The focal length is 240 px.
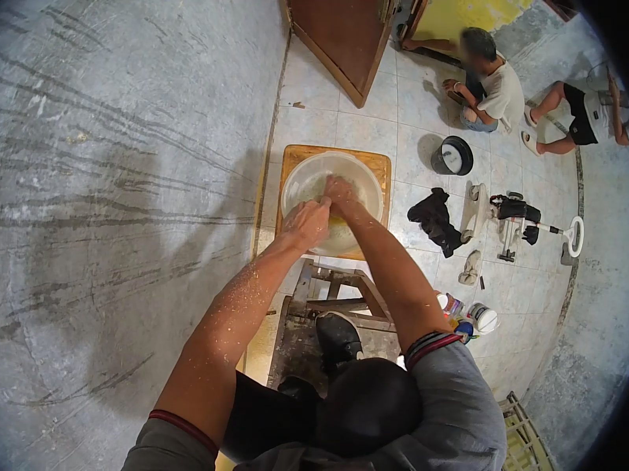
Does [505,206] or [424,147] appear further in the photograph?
[424,147]

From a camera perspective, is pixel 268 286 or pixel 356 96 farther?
pixel 356 96

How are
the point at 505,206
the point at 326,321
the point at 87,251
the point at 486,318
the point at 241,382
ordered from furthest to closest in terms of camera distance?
the point at 486,318 → the point at 505,206 → the point at 326,321 → the point at 241,382 → the point at 87,251

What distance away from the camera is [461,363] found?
0.744ft

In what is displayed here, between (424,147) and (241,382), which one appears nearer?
(241,382)

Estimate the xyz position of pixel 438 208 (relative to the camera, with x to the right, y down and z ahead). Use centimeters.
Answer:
(76.6, -16.3, 133.4)

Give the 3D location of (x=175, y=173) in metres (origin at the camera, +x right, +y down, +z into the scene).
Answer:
(-0.326, -0.150, 0.488)

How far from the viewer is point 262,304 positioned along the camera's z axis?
328 millimetres

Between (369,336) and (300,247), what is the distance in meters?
0.400

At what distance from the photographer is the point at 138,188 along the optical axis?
1.212ft

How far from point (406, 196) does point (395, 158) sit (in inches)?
9.51

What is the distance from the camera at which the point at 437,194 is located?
1361mm

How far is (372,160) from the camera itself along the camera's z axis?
657 millimetres

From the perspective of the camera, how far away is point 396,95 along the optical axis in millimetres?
1349

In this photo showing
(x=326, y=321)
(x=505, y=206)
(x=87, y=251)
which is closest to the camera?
(x=87, y=251)

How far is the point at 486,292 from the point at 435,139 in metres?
1.112

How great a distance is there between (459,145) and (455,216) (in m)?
0.448

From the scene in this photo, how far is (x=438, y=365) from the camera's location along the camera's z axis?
0.233m

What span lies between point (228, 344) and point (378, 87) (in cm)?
161.6

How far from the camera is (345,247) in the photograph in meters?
0.592

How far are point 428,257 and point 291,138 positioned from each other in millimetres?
1120

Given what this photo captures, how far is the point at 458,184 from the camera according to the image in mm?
1356

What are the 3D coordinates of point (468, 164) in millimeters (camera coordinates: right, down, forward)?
(926, -411, 1175)
